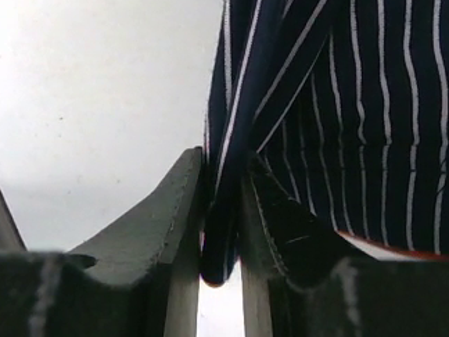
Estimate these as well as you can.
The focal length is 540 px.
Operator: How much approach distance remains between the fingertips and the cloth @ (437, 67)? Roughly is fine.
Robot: 1 centimeter
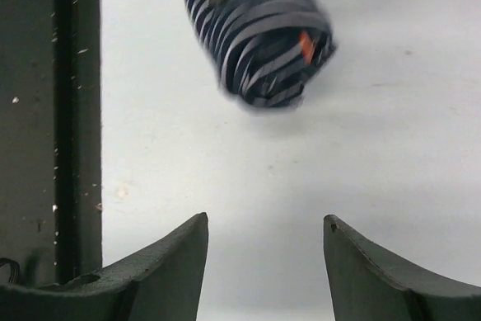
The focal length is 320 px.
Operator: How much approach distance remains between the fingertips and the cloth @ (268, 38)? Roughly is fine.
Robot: 6 centimeters
